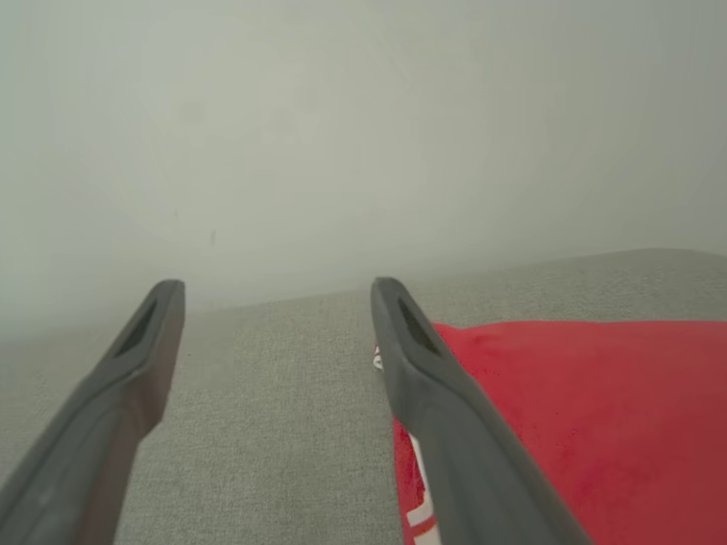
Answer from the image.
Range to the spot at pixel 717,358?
10.4 inches

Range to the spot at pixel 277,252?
20.1 inches

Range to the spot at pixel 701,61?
17.6 inches

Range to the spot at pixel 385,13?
15.5 inches

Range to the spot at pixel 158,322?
3.4 inches

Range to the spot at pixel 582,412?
9.2 inches

